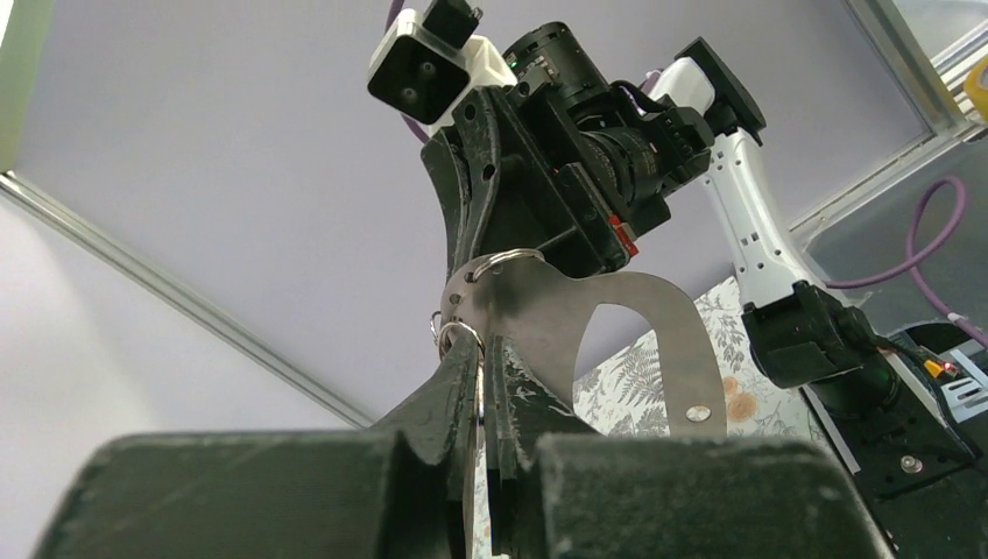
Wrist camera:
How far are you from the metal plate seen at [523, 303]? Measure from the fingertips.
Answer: Approximately 1.2in.
